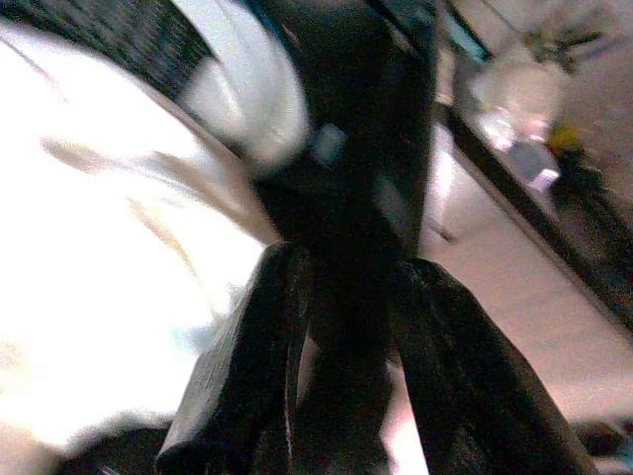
In this image, the depth of the surface at column 414, row 396 is roughly 76 mm.
The surface at column 471, row 320 is at a depth of 71 mm.
The camera sees the surface at column 528, row 168 at a depth of 823 mm.
